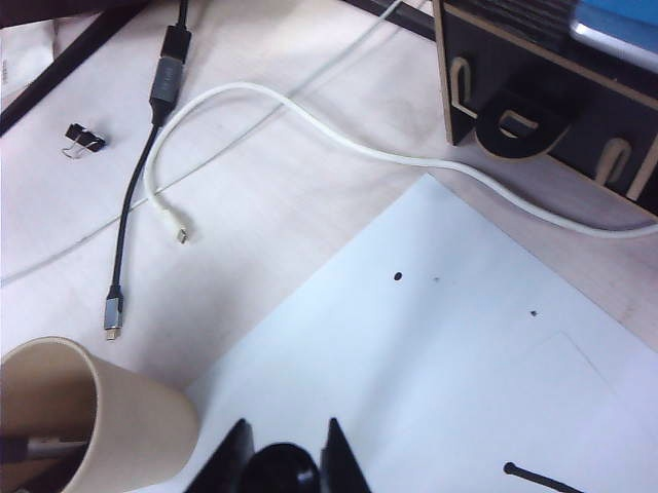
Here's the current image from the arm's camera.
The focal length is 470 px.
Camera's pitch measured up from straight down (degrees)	29 degrees
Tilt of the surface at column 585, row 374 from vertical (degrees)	90 degrees
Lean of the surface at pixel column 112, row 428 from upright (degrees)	8 degrees
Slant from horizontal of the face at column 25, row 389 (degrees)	83 degrees
